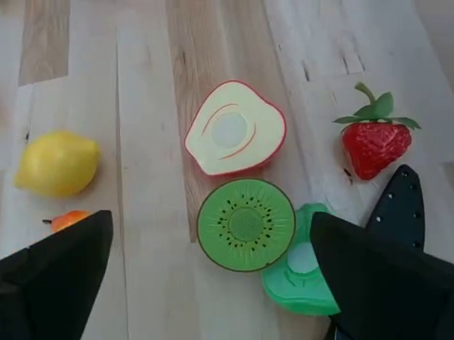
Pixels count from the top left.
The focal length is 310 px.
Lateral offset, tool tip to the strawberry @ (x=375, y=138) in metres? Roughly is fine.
Just about 0.09 metres right.
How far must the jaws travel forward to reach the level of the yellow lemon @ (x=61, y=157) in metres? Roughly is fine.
0.08 metres more.
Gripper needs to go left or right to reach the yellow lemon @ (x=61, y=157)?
Pretty sure it's left.
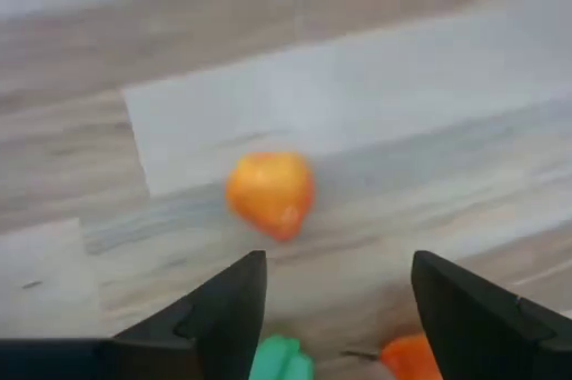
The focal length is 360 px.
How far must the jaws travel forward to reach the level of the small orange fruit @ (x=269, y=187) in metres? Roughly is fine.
0.02 metres more.
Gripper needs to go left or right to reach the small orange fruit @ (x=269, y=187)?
Pretty sure it's left.
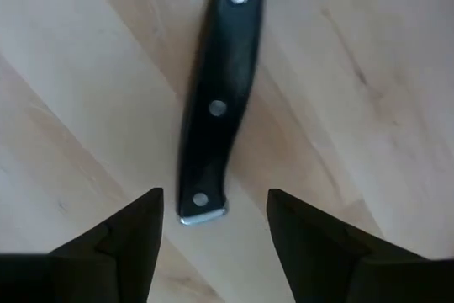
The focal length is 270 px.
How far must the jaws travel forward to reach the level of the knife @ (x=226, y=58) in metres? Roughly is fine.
0.01 metres more.
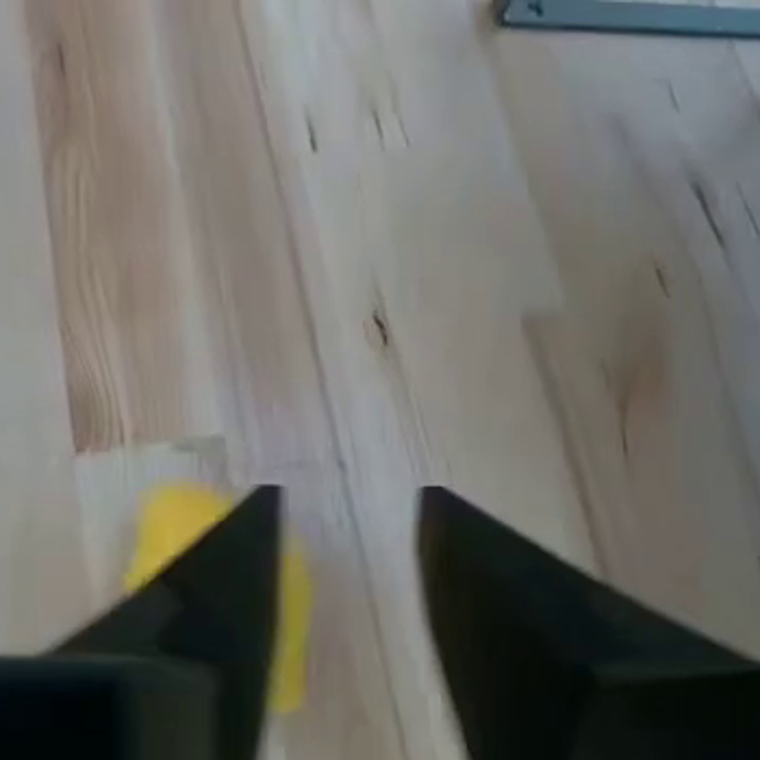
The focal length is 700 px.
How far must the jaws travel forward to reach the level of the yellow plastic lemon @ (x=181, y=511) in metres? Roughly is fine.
0.08 metres more.
